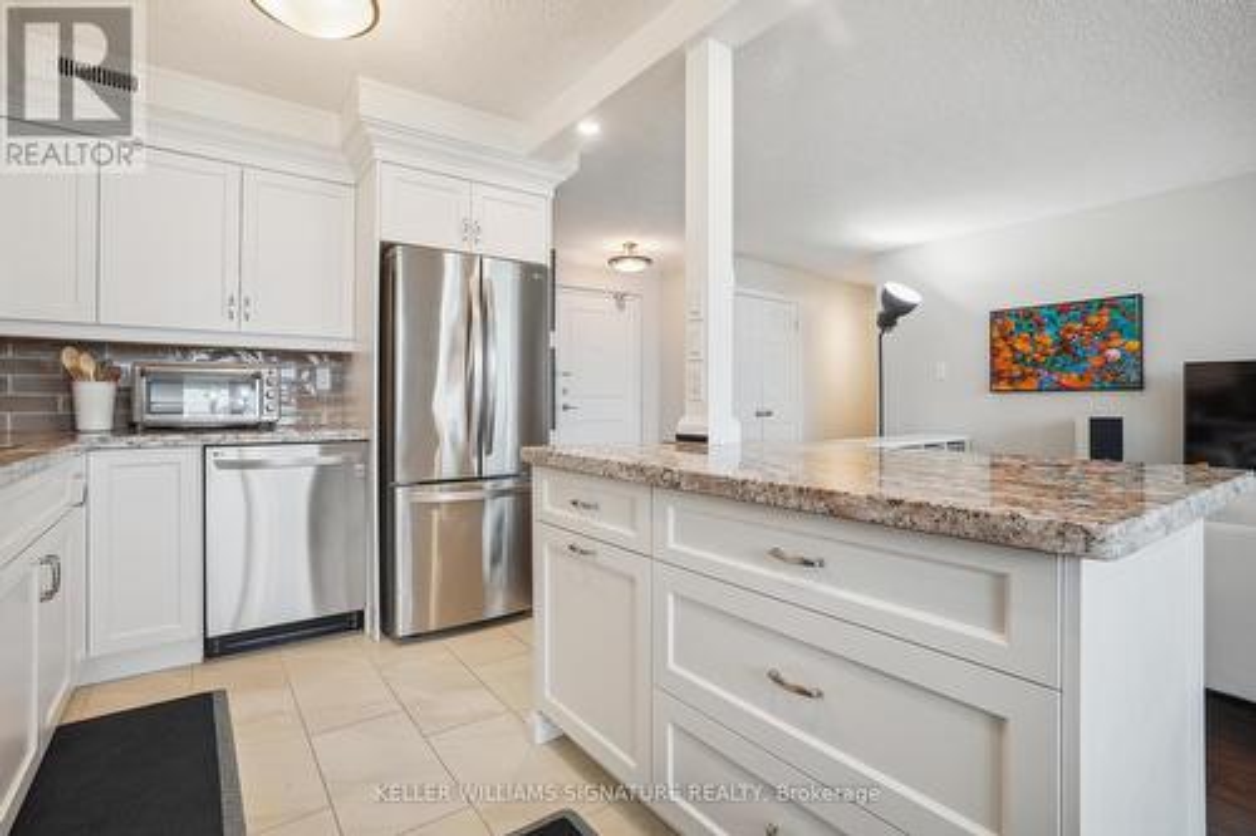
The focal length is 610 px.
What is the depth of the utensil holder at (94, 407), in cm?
245.3
